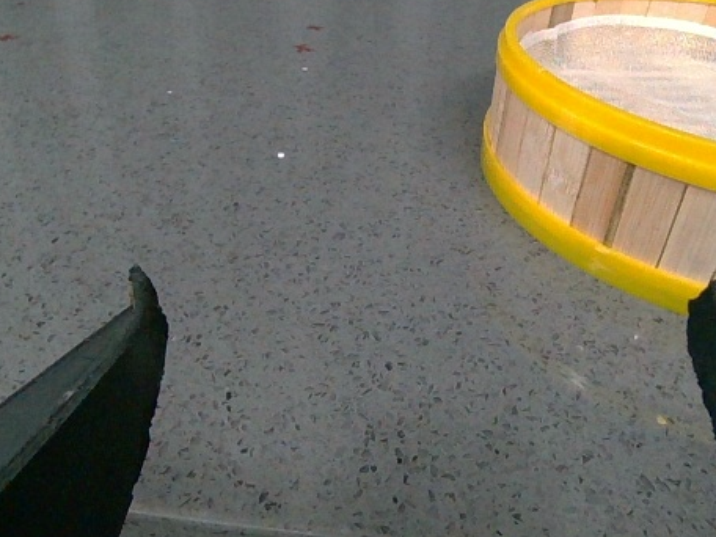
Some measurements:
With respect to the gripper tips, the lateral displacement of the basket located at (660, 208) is 3.8 in to the right.
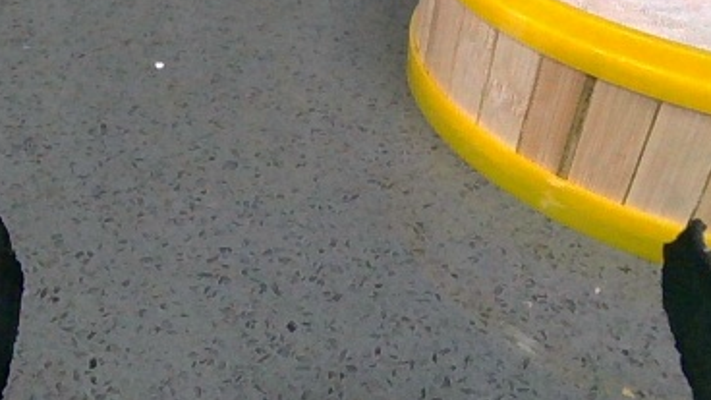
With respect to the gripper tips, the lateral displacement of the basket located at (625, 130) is 3.7 in to the right.
